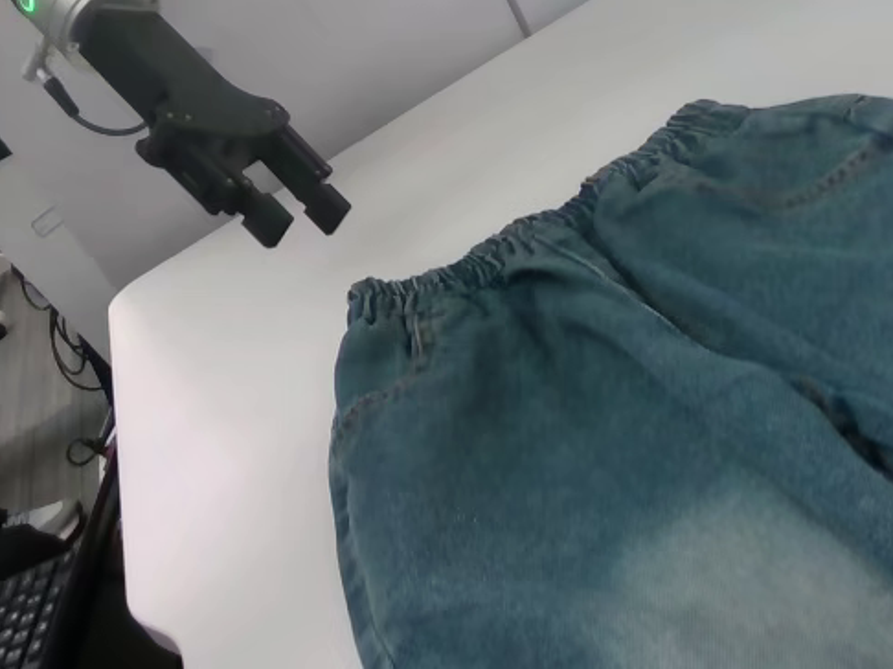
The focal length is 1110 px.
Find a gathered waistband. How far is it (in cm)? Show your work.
Position in the image: (704, 118)
Edges: (363, 318), (749, 108)
Apparent size = √((749 − 363)² + (318 − 108)²) = 439 px
Real size ≈ 23.5 cm
Distance = focal length × real size ÷ apparent size = 1110 × 23.5 ÷ 439 = 59.4 cm
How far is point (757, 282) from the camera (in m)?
0.484
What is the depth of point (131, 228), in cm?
89.9
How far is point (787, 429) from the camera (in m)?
0.382
